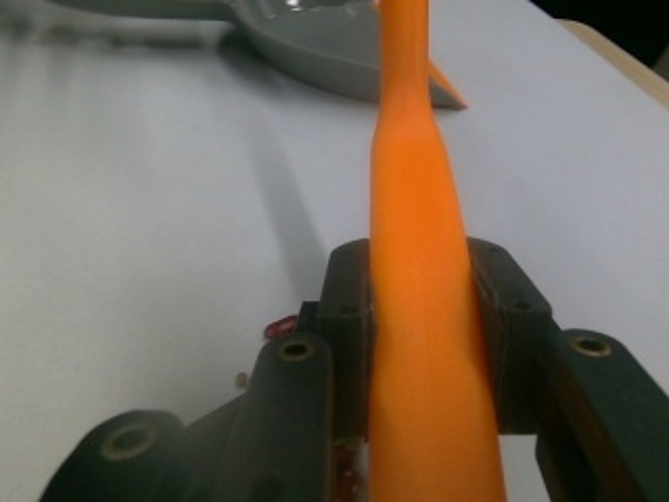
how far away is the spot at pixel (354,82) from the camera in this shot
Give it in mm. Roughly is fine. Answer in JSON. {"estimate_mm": 283}
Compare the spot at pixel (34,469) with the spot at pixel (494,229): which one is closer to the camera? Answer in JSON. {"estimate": "spot at pixel (34,469)"}
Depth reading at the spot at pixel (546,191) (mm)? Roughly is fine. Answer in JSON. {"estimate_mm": 250}
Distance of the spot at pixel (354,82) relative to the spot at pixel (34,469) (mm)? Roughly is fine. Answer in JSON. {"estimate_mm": 243}
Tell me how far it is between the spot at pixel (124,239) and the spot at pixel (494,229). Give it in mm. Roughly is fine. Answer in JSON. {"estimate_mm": 170}
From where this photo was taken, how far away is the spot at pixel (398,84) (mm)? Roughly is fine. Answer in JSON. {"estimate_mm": 109}
